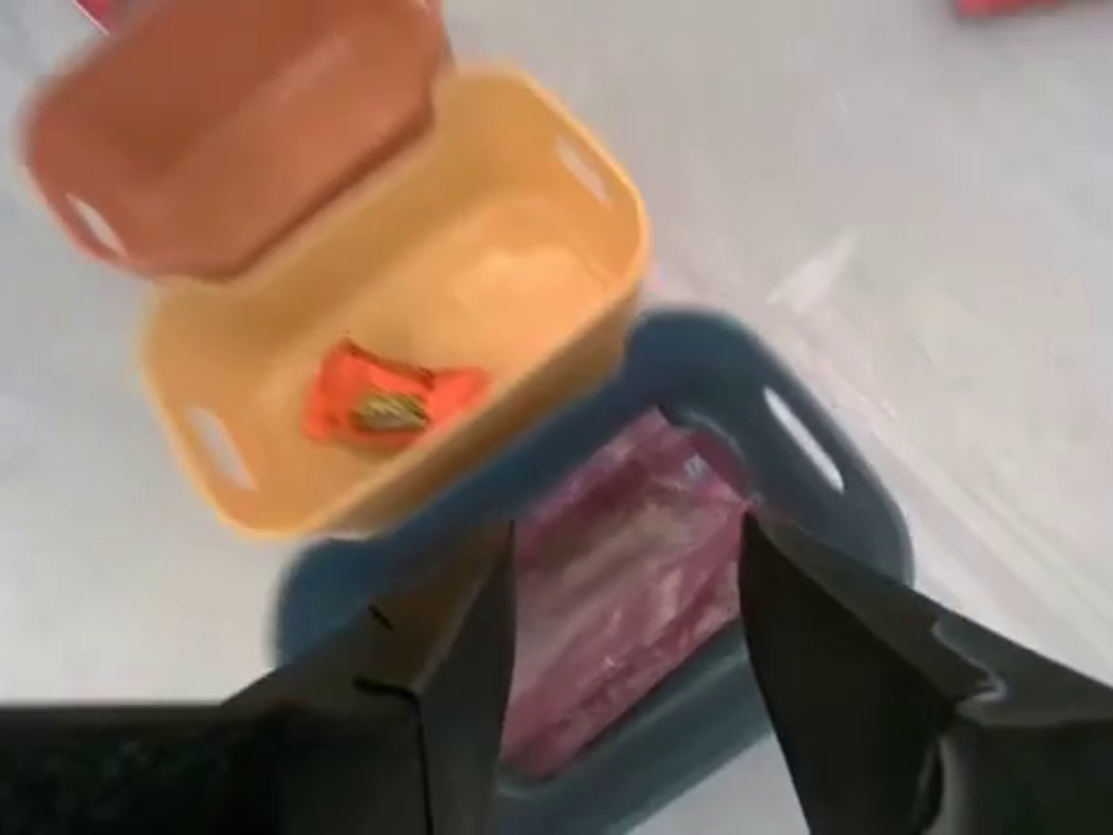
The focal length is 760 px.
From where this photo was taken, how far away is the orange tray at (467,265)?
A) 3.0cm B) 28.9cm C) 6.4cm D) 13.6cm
B)
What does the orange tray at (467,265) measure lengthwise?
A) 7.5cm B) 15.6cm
B)
